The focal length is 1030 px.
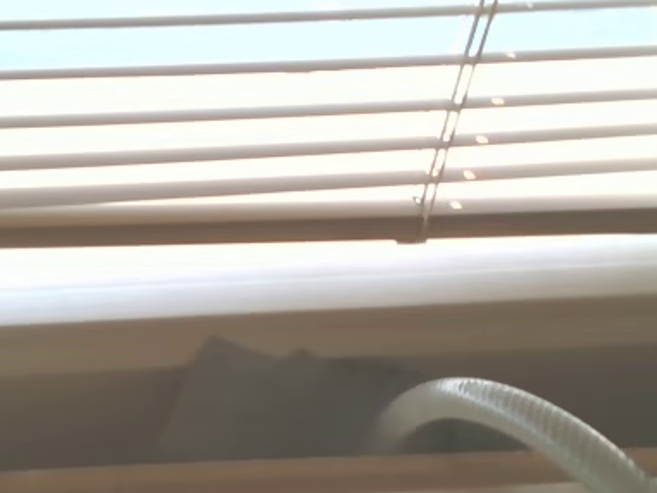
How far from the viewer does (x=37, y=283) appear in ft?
1.25

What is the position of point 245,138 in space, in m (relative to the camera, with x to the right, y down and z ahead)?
(-0.029, -0.038, 0.366)

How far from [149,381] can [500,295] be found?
13.9 centimetres

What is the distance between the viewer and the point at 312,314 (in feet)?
1.27

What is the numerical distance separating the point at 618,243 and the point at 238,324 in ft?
0.49

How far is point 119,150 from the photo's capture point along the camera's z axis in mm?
359

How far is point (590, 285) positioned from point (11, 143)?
0.22 m

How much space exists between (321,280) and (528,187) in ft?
0.27

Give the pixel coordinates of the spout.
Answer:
(568,454)

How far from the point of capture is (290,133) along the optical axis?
1.213 ft

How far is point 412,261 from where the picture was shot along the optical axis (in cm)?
39.6

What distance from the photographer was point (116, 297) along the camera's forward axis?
0.38m

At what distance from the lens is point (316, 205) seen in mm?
380

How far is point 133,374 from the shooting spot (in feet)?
1.29

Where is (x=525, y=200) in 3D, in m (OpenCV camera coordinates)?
(0.071, -0.016, 0.383)
